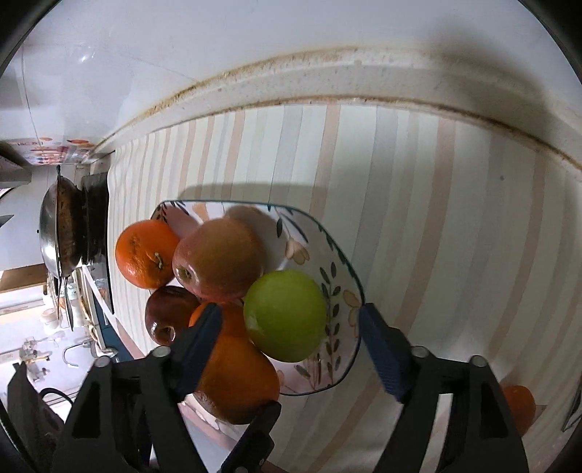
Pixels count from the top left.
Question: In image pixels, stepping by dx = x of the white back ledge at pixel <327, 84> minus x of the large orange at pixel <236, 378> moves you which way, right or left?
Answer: Right.

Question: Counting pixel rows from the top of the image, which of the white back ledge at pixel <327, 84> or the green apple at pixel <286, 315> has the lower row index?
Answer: The white back ledge.

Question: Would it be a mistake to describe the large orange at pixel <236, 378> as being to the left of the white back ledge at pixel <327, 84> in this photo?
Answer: No.

